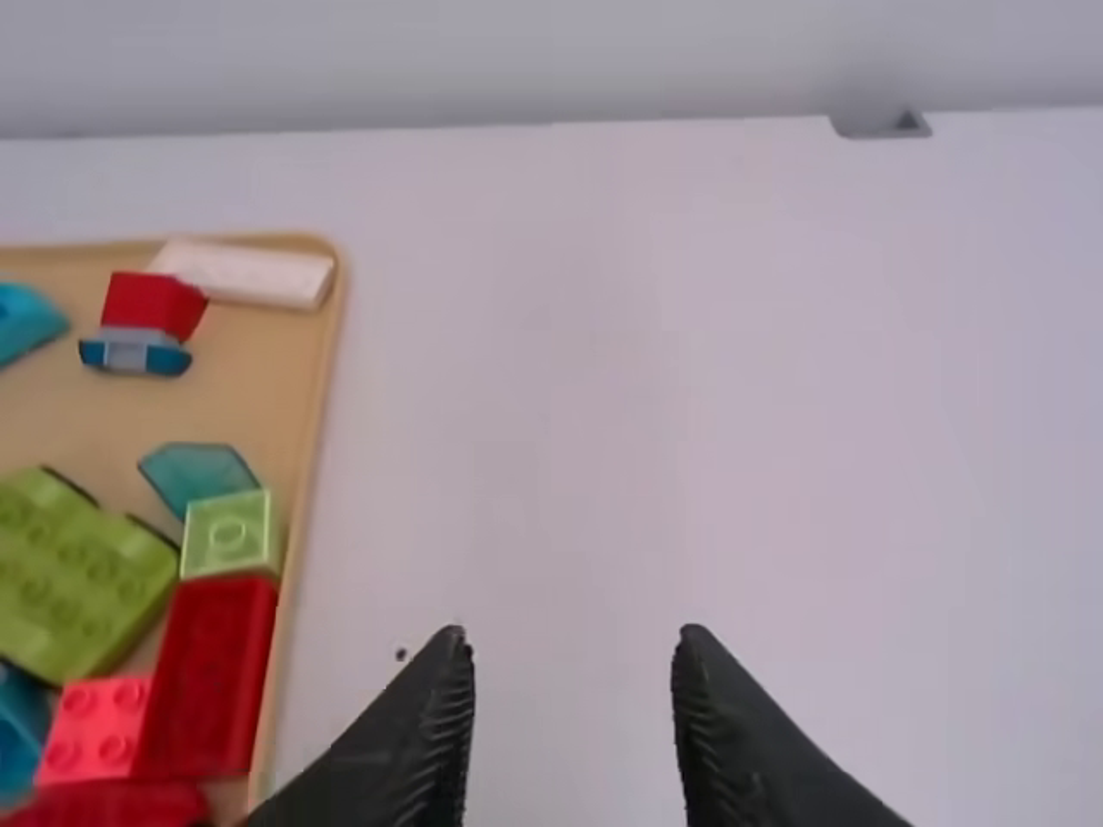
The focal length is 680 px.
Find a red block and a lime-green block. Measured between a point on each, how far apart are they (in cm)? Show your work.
Red block: pixel (209, 677), depth ~ 22.6 cm
Lime-green block: pixel (230, 536), depth ~ 25.6 cm
Gap across the image ~ 4.3 cm
Depth gap = 25.6 - 22.6 = 3.0 cm
Total distance = sqrt(gap across the image**2 + depth gap**2) = sqrt(4.3**2 + 3.0**2) = 5.2 cm
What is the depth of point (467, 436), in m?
0.31
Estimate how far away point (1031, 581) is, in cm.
27.3
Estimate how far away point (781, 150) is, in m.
0.45
